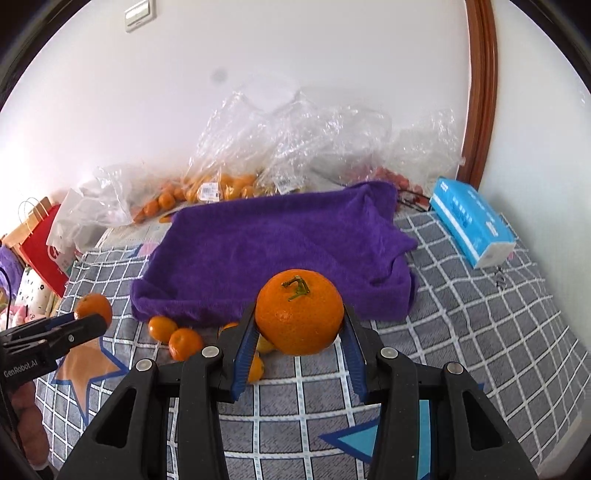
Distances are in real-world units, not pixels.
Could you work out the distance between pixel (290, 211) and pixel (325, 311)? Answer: about 29.9cm
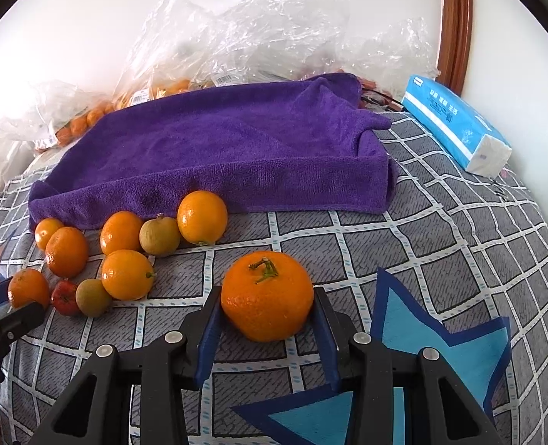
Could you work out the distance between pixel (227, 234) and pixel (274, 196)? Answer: about 4.0cm
